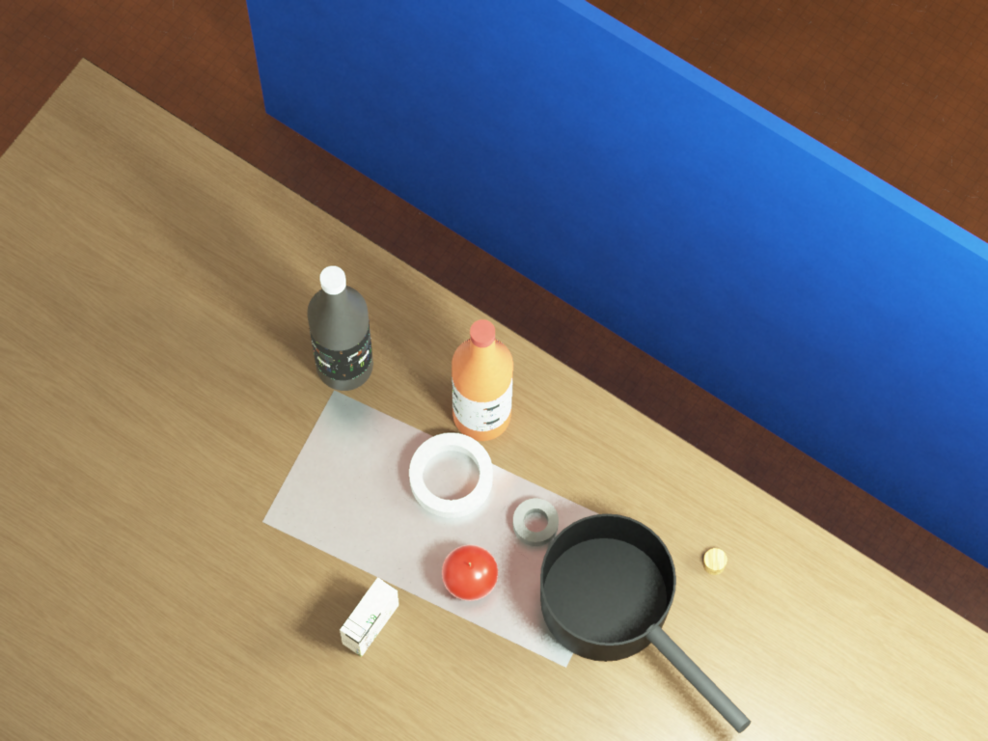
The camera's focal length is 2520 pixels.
1. What's the distance from my viewpoint to the box @ (369, 617)? Round it. Tell me briefly.
Around 3.1 meters.
2. how far is the box @ (369, 617) from the bottle @ (340, 333) in real life
Round it. Tell me briefly.
0.4 meters or so.
3. How much distance lies between the spot at pixel (339, 287) and the spot at pixel (258, 40), point to point? Round it. Tell me briefly.
About 1.1 meters apart.
4. Give me the range from the camera to the bottle @ (340, 333). Round it. Tell me briefly.
Somewhere near 3.1 meters.
5. Where along the depth axis is the spot at pixel (821, 698), counting from the camera? Round it. Tell me briefly.
It's 3.2 meters away.
6. distance from camera to the spot at pixel (326, 360)? Round it. Tell me briefly.
It's roughly 3.2 meters from the lens.
